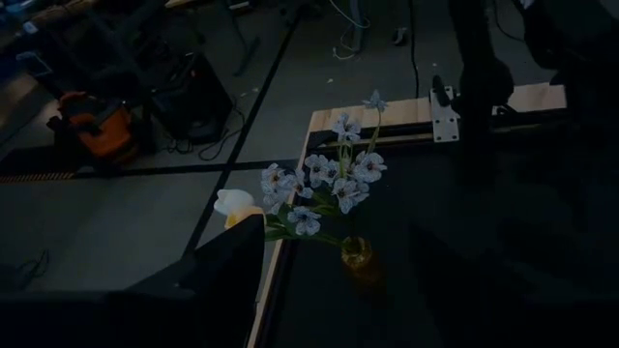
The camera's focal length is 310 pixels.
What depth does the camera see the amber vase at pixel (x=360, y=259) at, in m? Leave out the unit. 0.488
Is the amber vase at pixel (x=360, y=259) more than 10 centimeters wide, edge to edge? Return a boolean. False
